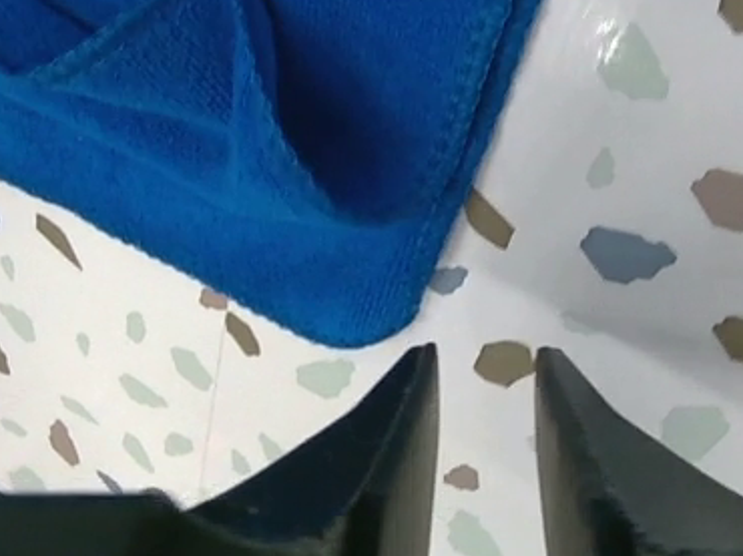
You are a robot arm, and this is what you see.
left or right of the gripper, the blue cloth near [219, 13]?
From what I can see, left.
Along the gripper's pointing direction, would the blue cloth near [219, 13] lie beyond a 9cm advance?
No
